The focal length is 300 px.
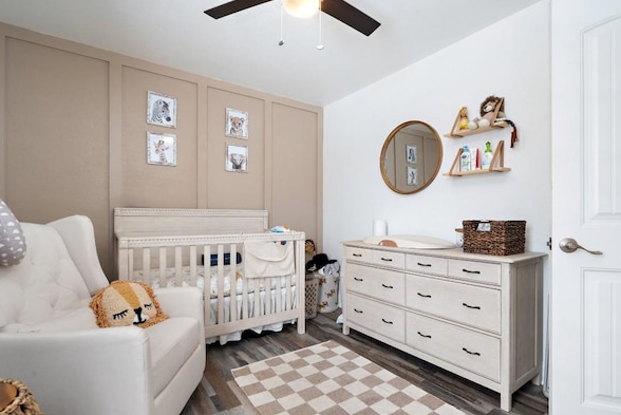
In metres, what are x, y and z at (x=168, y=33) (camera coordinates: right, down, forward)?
(-1.11, -1.36, 2.38)

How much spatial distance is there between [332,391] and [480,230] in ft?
4.41

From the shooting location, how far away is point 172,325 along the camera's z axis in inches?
63.0

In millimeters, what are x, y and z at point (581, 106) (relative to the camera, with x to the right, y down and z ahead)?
(1186, -442, 1294)

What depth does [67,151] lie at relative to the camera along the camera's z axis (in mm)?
2523

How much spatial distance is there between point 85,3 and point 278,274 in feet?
7.83

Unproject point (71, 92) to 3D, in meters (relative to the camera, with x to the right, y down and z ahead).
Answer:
(-2.00, -0.96, 2.55)

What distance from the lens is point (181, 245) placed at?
2265mm

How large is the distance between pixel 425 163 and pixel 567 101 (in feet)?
4.41

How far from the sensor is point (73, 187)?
254cm

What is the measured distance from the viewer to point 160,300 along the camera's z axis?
5.92 feet

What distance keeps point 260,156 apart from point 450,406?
2.86 m

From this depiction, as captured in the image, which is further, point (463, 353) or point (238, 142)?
point (238, 142)

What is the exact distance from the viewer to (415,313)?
2084mm

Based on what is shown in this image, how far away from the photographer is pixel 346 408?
5.30 ft

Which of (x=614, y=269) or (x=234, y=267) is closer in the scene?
(x=614, y=269)

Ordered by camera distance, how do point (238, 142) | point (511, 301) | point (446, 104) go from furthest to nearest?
point (238, 142) → point (446, 104) → point (511, 301)

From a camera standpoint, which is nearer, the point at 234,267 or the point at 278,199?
the point at 234,267

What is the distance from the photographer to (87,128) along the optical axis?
260cm

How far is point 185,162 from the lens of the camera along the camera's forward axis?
3046 millimetres

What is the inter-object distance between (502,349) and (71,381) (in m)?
2.03

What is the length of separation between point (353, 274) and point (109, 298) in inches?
69.9

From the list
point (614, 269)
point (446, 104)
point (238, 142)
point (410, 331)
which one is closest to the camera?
point (614, 269)
